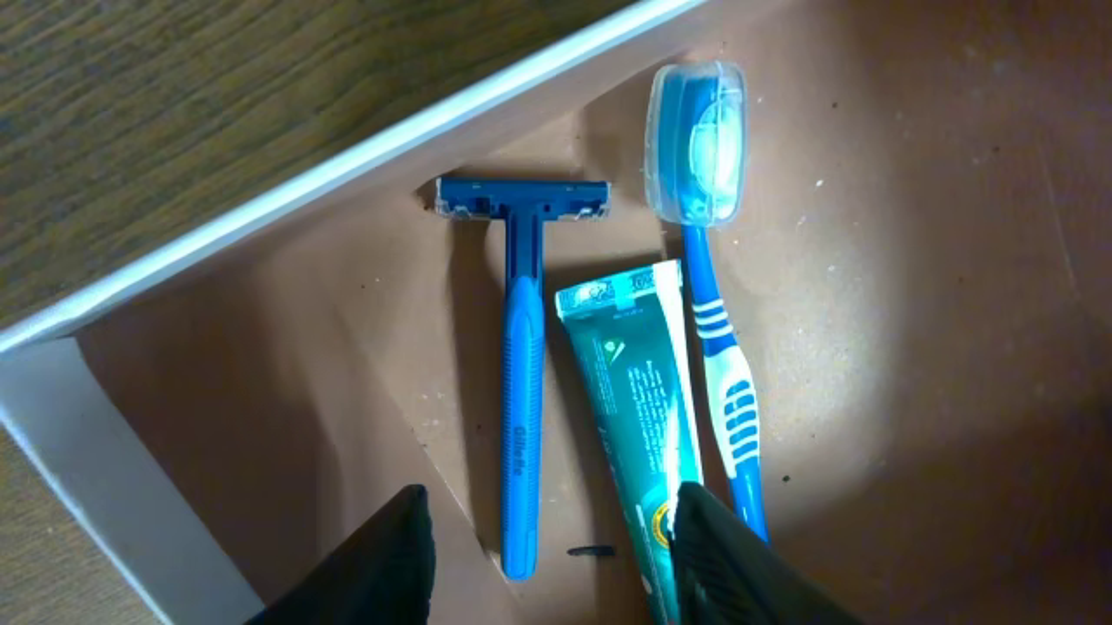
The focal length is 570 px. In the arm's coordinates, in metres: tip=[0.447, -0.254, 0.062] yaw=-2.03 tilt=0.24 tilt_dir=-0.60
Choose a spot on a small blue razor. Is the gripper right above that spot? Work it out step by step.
Small blue razor: at (527, 202)
Where the gripper would land: (546, 398)
Error right in the image ≈ -0.005 m
Error up in the image ≈ 0.051 m
Image right, in the arm's axes = (cos(yaw), sin(yaw)) = (cos(-2.03), sin(-2.03)) = (-0.443, -0.896)
Image up, in the arm's axes = (-sin(yaw), cos(yaw)) = (0.896, -0.443)
Move = error right × image right + error up × image up = -0.005 × (-0.443, -0.896) + 0.051 × (0.896, -0.443) = (0.048, -0.018) m
New position = tip + move = (0.447, -0.254) + (0.048, -0.018) = (0.495, -0.272) m
Length of the move = √(0.048² + (-0.018)²) = 0.051 m
Lined up (within 0.02 m)? 0.051 ≥ 0.02, so no
